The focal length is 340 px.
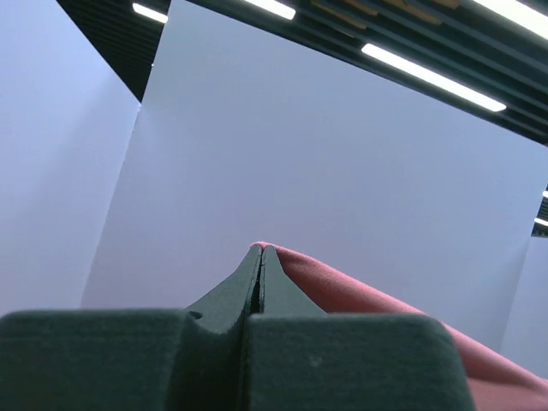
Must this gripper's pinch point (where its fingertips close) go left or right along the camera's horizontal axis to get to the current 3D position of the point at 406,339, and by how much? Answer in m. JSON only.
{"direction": "right", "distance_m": 0.019}

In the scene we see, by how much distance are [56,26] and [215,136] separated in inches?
15.58

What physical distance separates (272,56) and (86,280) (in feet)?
2.468

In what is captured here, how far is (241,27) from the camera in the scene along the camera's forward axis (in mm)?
879

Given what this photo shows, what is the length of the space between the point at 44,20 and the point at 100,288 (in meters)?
0.590

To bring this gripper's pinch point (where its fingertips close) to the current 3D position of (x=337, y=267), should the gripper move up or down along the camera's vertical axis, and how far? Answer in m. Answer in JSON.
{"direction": "down", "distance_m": 0.141}

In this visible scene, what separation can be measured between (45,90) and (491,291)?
1.220 metres

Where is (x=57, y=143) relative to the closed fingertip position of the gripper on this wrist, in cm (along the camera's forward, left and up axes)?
(47.8, 40.7, 14.4)

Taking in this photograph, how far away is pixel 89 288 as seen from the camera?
832 millimetres

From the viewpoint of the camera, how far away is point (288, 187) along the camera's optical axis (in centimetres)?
90.0

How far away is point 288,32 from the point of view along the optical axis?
268.7 centimetres

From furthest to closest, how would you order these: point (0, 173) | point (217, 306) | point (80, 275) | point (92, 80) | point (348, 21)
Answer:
point (348, 21) → point (80, 275) → point (92, 80) → point (0, 173) → point (217, 306)

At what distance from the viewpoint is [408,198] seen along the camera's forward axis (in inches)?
37.33

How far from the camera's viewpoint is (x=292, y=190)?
0.902 metres

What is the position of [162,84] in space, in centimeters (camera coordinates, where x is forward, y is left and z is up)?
(85.3, 29.2, 32.0)

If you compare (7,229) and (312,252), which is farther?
(312,252)

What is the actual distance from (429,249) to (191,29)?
34.92 inches

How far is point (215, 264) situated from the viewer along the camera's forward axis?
0.875 meters

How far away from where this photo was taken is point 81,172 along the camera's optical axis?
727 mm

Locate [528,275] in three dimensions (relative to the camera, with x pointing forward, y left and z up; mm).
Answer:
(1007, -767, -200)

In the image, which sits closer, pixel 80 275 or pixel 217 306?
pixel 217 306

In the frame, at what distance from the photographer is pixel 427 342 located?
31 millimetres

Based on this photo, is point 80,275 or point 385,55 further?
point 385,55

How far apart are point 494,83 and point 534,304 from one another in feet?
8.021

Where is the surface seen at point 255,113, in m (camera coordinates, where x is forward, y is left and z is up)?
(0.886, 0.055, 0.254)

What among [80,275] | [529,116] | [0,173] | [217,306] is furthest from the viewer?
[529,116]

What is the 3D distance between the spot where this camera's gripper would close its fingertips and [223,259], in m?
0.750
